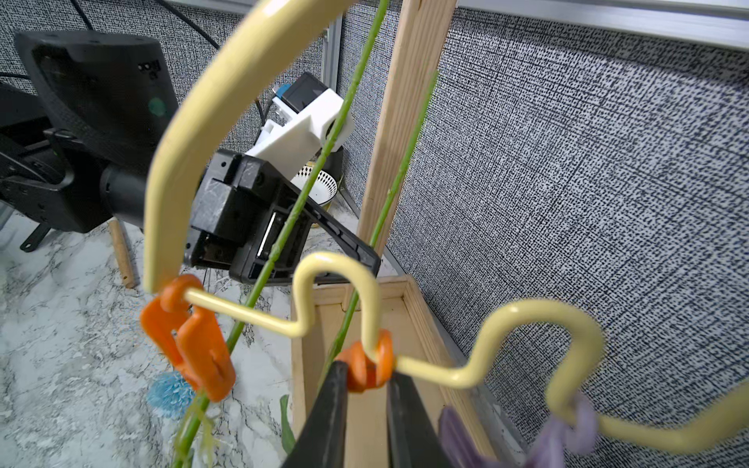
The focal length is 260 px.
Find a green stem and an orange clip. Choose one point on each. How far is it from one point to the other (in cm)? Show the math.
Green stem: pixel (277, 249), depth ~ 15.6 cm
Orange clip: pixel (204, 363), depth ~ 10.6 cm
Difference across the image ~ 4.1 cm
Depth difference = 15.6 - 10.6 = 5.0 cm
Distance = sqrt(difference across the image**2 + depth difference**2) = sqrt(4.1**2 + 5.0**2) = 6.5 cm
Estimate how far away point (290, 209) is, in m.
0.16
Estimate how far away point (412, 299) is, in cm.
49.7
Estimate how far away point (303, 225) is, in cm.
17.6
